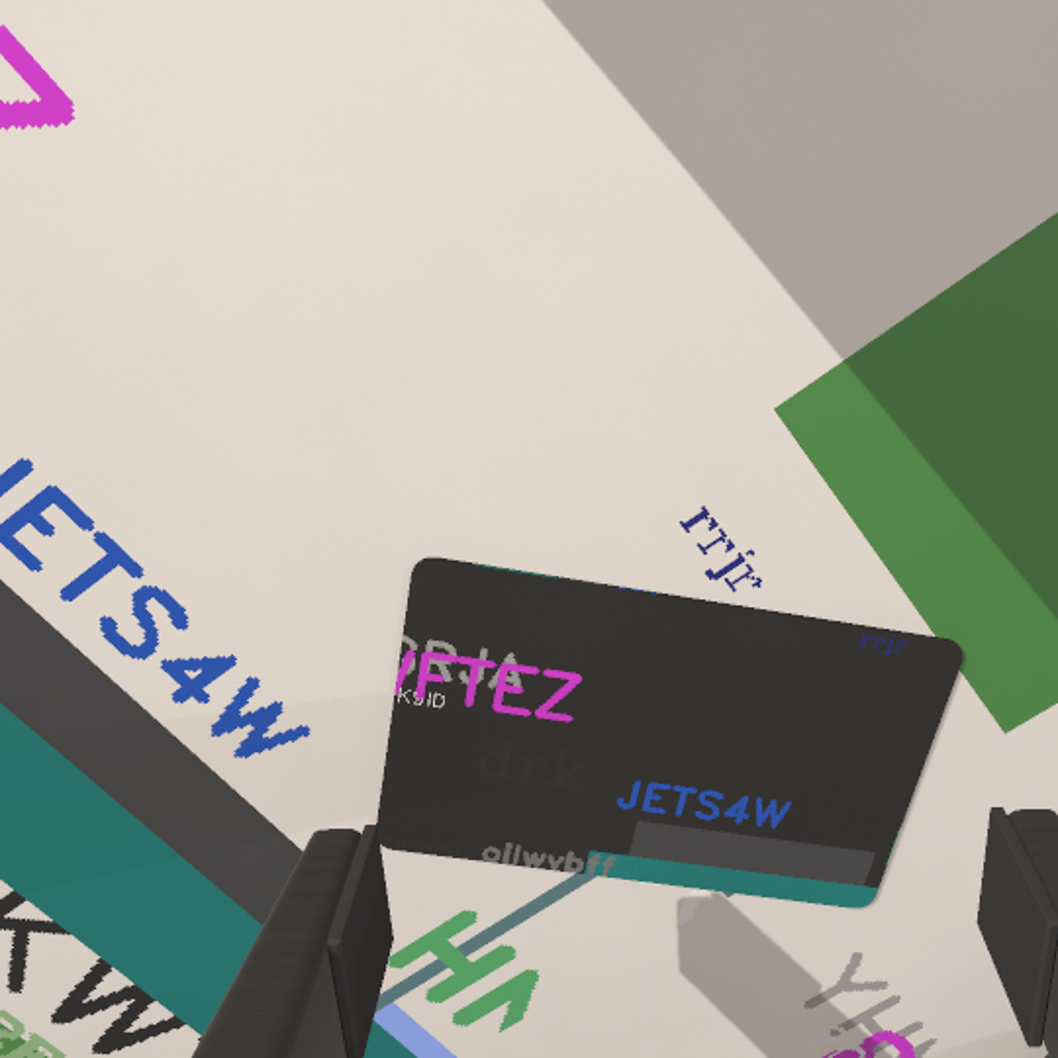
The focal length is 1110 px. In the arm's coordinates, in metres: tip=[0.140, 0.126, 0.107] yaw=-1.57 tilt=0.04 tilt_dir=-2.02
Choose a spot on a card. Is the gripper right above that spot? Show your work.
Card: at (655, 735)
Spot straight below the gripper: (656, 671)
Gap right in the picture ≈ 0.000 m
Gap up in the picture ≈ -0.011 m
Picture right, in the arm's axes = (cos(yaw), sin(yaw)) = (cos(-1.57), sin(-1.57)) = (0.001, -1.000)
Picture up, in the arm's axes = (-sin(yaw), cos(yaw)) = (1.000, 0.001)
Move = gap right × picture right + gap up × picture up = 0.000 × (0.001, -1.000) + (-0.011) × (1.000, 0.001) = (-0.011, 0.000) m
New position = tip + move = (0.140, 0.126) + (-0.011, 0.000) = (0.129, 0.126) m
Distance to move = √((-0.011)² + 0.000²) = 0.011 m
Lined up (within 0.02 m)? 0.011 < 0.02, so yes
